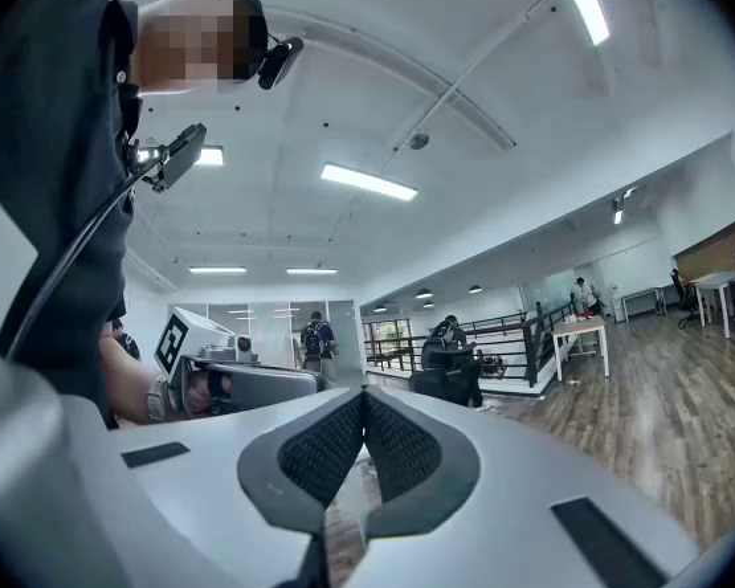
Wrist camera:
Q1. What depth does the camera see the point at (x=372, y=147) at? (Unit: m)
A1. approx. 2.373 meters

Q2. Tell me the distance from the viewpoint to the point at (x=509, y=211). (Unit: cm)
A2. approx. 229.8 centimeters

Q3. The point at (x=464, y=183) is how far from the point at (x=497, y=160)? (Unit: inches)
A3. approx. 25.6 inches

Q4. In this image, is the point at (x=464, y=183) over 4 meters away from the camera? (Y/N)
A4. N

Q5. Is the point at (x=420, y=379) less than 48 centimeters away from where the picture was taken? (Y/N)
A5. N

